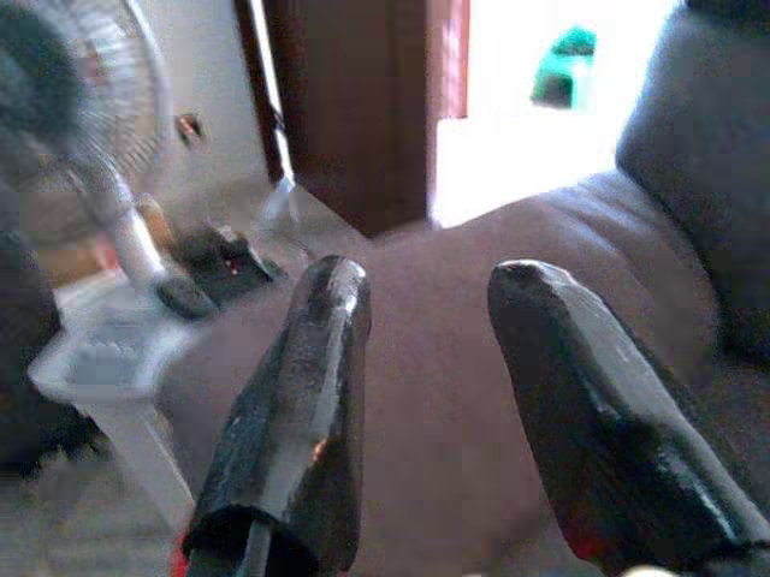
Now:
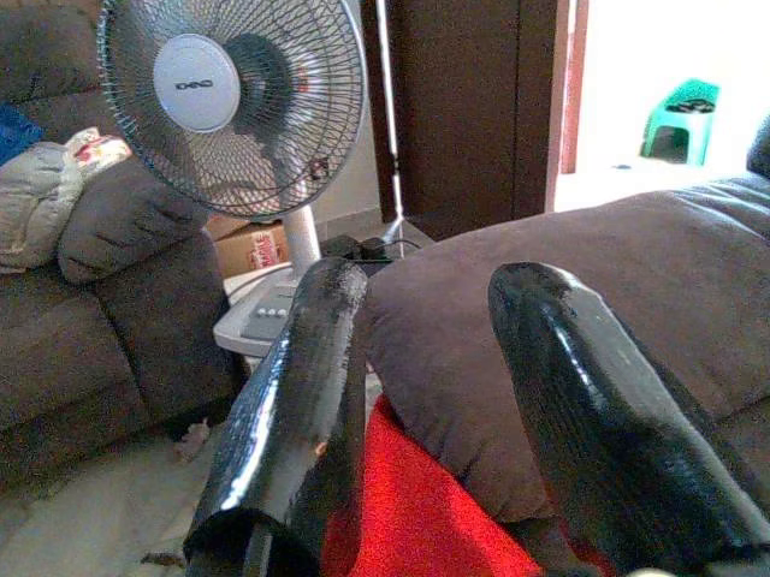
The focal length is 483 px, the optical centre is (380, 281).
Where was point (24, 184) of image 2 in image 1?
out of view
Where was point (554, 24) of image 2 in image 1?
out of view
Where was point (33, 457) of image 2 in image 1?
out of view
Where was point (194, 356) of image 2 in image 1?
[28, 383]
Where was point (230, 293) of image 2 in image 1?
[63, 307]
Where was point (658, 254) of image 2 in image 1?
hidden
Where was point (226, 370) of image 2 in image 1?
hidden
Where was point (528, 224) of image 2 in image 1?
[377, 259]
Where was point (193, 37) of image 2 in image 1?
out of view
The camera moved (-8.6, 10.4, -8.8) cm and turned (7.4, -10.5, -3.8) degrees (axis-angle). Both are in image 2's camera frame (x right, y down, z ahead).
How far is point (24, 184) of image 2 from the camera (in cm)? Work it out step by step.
Same point in image 1: out of view, so can't triangulate
Estimated depth ≈ 88.6 cm
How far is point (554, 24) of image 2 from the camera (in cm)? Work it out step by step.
Same point in image 1: out of view, so can't triangulate
Estimated depth ≈ 106.1 cm
